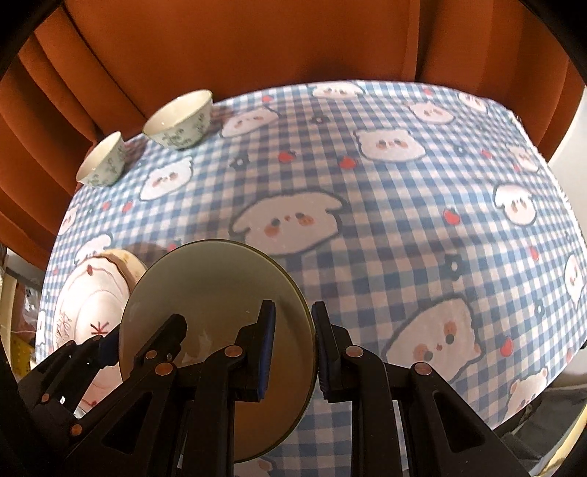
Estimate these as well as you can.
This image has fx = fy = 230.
The spot at (329, 128) is at a depth of 11.6 inches.
The spot at (107, 245) is at a depth of 10.3 inches.
The spot at (336, 160) is at a depth of 10.3 inches.
The spot at (243, 237) is at a depth of 9.1 inches.
The spot at (421, 181) is at a depth of 9.2 inches.
The spot at (108, 265) is at a depth of 7.0 inches.
Seen from the camera, the spot at (269, 157) lies at a depth of 10.9 inches.
The direct distance between the spot at (107, 245) and the spot at (336, 160) works out to 13.9 inches.
